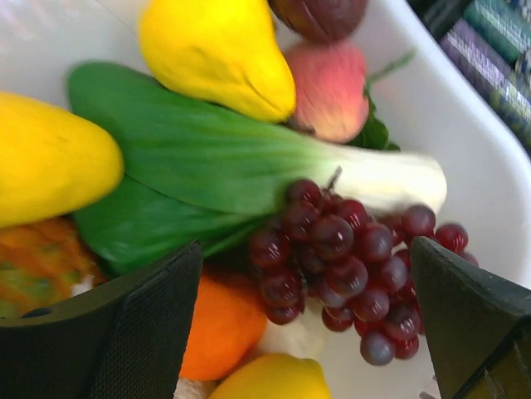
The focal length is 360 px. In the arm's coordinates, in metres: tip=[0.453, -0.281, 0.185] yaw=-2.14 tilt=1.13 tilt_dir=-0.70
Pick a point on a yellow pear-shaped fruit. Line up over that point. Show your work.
Yellow pear-shaped fruit: pixel (211, 51)
Spot straight below the gripper: (291, 253)
Gap right in the image ≈ -0.045 m
Gap up in the image ≈ 0.094 m
Image right, in the arm's axes = (cos(yaw), sin(yaw)) = (cos(-2.14), sin(-2.14)) = (-0.539, -0.842)
Image up, in the arm's axes = (-sin(yaw), cos(yaw)) = (0.842, -0.539)
Move = gap right × image right + gap up × image up = -0.045 × (-0.539, -0.842) + 0.094 × (0.842, -0.539) = (0.103, -0.013) m
New position = tip + move = (0.453, -0.281) + (0.103, -0.013) = (0.556, -0.294) m
Length of the move = √(0.103² + (-0.013)²) = 0.104 m
Lined up before the move (within 0.02 m)? 0.104 ≥ 0.02, so no
